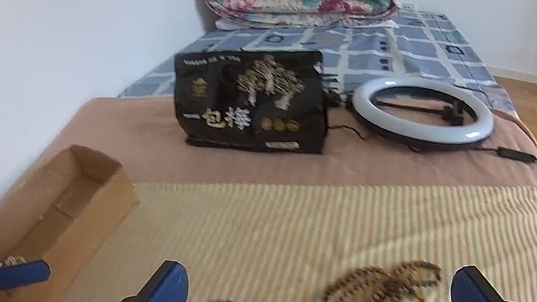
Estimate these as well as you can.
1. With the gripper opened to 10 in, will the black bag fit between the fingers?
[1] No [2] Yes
2
